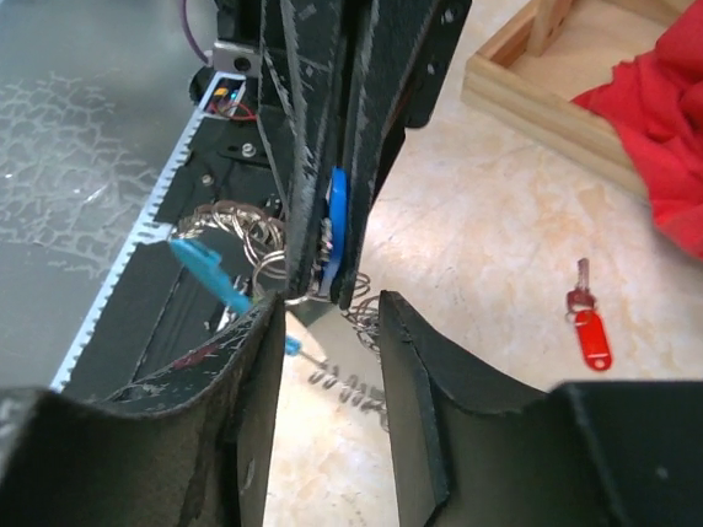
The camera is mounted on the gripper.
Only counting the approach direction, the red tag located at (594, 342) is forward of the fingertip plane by 9.7 centimetres.
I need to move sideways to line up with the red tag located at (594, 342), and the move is 19.9 centimetres to the right.
